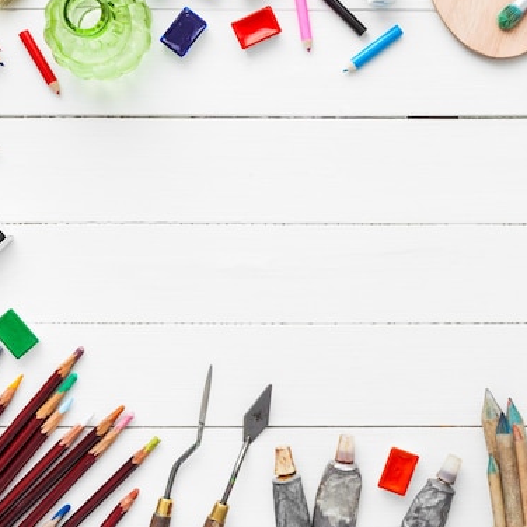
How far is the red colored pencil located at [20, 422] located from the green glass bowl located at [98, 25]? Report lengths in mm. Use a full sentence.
Measured in 3D, the distance from the red colored pencil located at [20, 422] to the green glass bowl located at [98, 25] is 260 millimetres.
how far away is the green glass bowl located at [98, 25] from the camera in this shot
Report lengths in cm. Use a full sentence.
The camera is separated from the green glass bowl located at [98, 25] by 95.1 centimetres.
